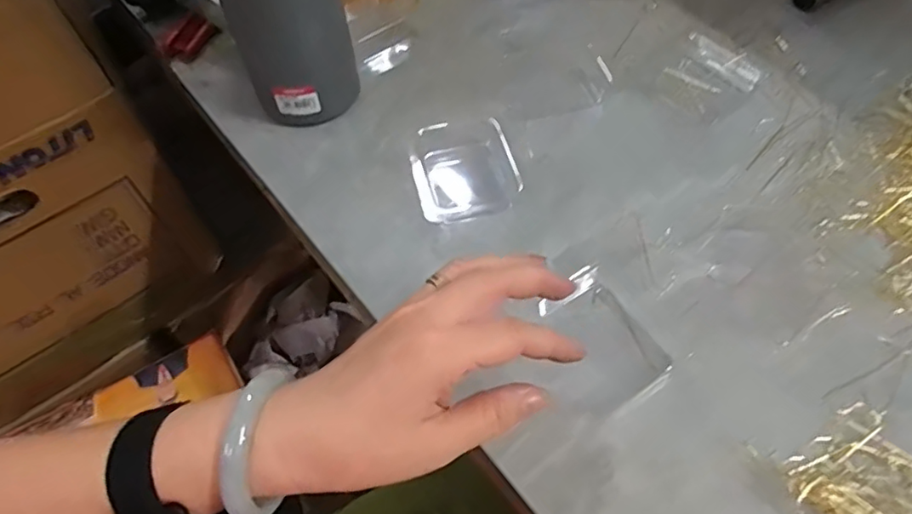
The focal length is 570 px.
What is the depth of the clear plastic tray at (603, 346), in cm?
33.5
